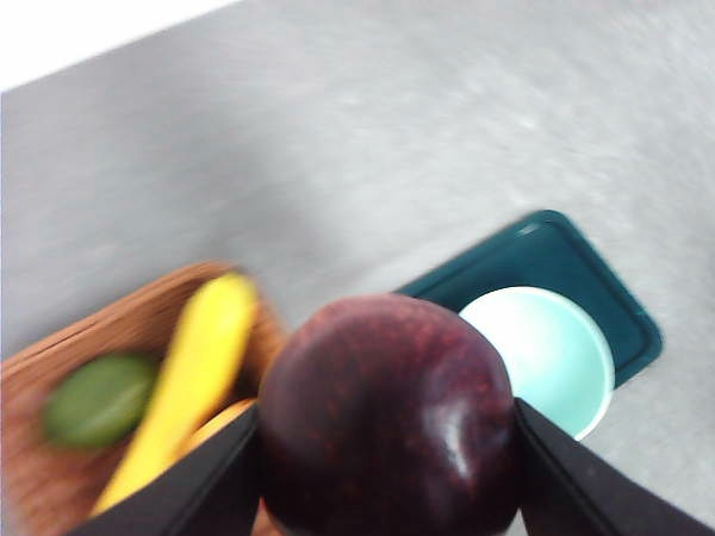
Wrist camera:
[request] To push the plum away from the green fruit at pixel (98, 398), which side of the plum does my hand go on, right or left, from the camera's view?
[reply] left
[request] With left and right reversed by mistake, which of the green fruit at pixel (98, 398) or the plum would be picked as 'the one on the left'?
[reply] the plum
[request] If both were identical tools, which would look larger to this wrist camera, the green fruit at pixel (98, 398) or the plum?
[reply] the plum
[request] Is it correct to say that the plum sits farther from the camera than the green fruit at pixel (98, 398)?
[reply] no
